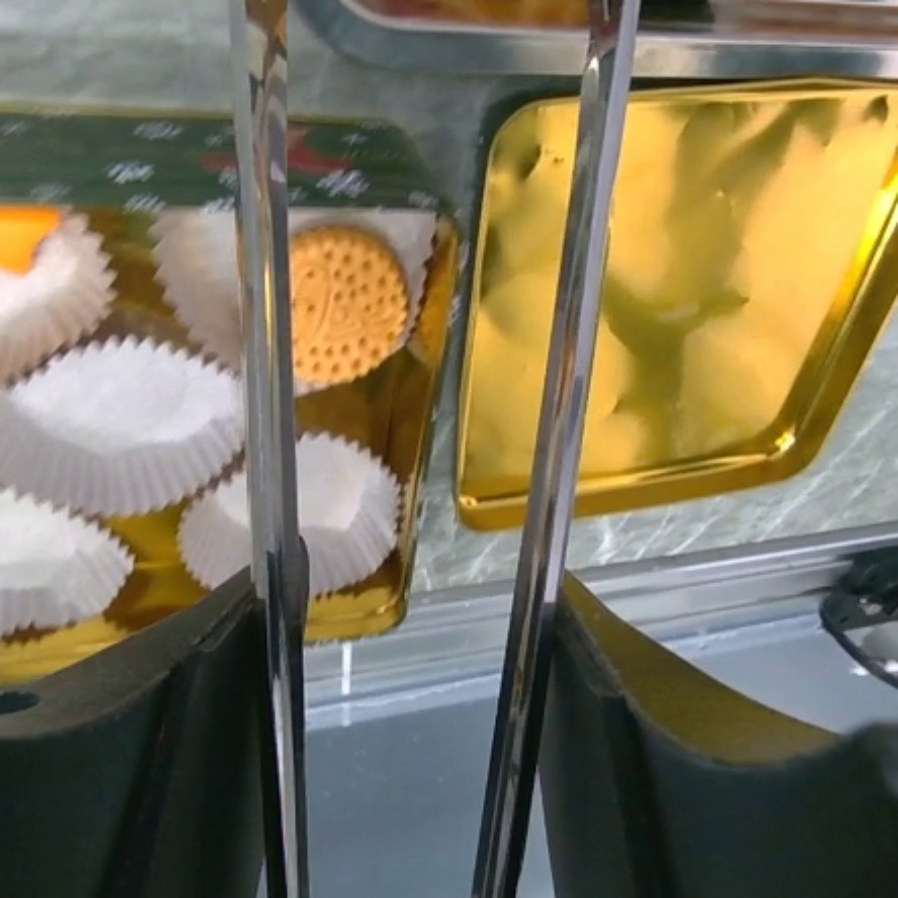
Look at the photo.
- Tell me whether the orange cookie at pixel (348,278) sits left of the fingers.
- Yes.
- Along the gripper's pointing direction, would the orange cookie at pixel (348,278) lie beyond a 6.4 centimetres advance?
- Yes.
